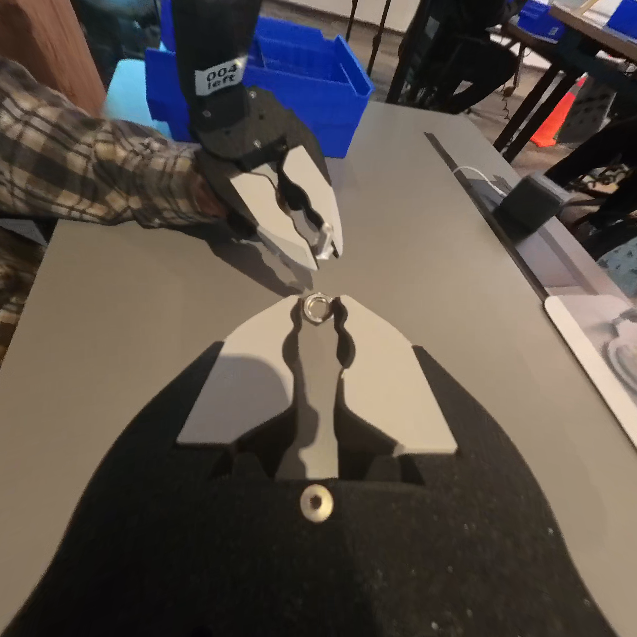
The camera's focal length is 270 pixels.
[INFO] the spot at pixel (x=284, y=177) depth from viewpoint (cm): 21
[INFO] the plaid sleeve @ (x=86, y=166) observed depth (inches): 10
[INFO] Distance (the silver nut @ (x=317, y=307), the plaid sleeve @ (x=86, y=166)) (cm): 29
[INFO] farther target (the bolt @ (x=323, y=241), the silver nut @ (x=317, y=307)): bolt
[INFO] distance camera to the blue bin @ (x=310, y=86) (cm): 35
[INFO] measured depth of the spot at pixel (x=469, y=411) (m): 0.07
